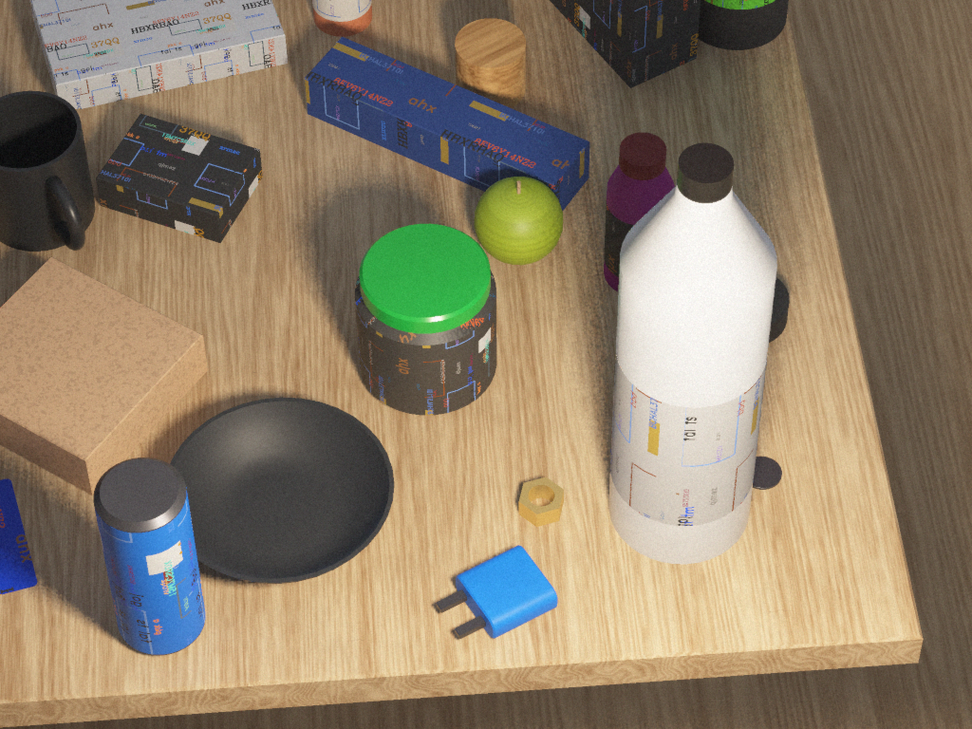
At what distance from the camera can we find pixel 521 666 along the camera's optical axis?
1.648 meters

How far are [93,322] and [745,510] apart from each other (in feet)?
1.429

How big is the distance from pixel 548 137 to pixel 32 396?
0.396 m

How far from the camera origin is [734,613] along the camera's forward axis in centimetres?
166.9

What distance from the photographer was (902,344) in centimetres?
269.8

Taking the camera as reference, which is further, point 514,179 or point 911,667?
point 911,667

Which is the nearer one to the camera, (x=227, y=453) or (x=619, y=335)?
(x=619, y=335)

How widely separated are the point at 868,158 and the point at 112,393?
1311 mm

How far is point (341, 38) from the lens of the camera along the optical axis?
76.12 inches

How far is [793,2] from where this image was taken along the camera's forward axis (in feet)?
9.864

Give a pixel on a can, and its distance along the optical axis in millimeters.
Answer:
(150,555), 1569 millimeters

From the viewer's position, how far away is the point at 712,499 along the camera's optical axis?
164.5cm

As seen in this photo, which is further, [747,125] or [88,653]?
[747,125]

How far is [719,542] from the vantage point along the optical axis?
5.529 ft

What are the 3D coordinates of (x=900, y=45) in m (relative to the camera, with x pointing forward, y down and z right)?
(2.963, -0.344, 0.446)

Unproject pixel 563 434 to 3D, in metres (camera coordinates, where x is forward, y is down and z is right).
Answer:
(1.757, 0.045, 0.049)

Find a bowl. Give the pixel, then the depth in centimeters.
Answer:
(284, 489), 172.6 centimeters

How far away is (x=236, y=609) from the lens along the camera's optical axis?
1.673 metres

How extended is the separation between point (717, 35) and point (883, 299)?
0.817m
